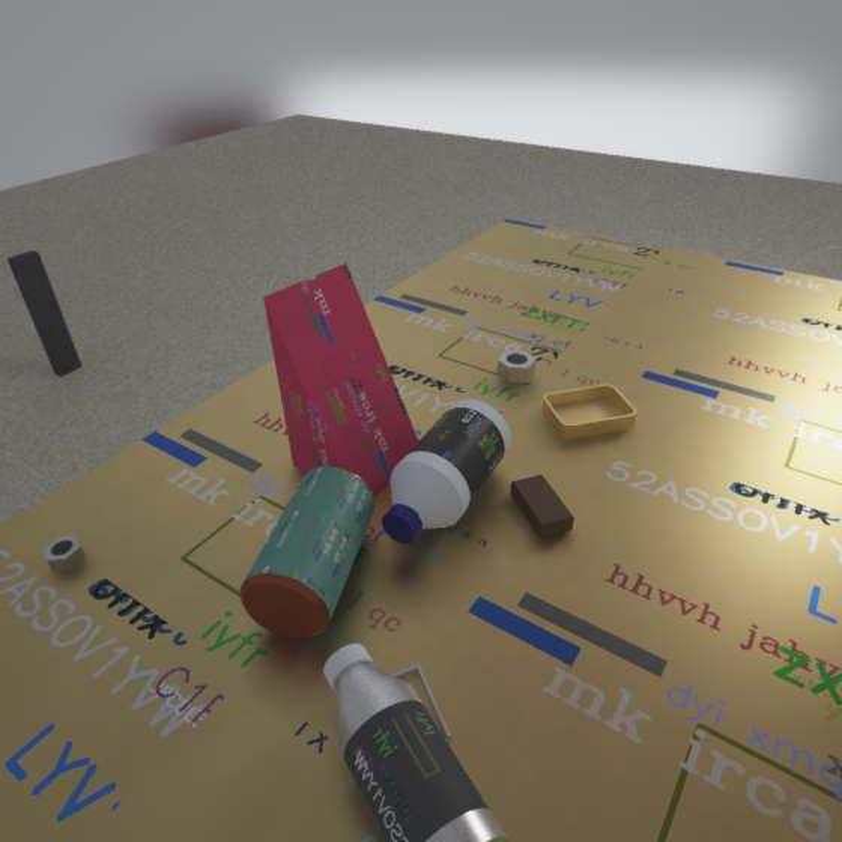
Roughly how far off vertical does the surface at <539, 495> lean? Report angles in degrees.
90 degrees
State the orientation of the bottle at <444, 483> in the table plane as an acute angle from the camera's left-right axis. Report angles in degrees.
61 degrees
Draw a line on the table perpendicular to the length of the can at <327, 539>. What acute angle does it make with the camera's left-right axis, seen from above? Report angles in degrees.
13 degrees
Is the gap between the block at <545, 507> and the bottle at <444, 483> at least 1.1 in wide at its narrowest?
No
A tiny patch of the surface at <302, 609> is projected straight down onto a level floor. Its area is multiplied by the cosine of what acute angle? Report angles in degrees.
90 degrees
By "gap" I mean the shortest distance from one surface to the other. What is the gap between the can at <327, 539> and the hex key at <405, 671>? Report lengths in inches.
2.2 in
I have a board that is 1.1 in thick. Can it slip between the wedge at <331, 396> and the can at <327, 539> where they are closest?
No
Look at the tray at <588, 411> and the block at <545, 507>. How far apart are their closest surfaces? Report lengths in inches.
3.2 in
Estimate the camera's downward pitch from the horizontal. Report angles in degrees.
36 degrees
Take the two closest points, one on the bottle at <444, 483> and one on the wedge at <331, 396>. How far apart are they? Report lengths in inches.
0.8 in
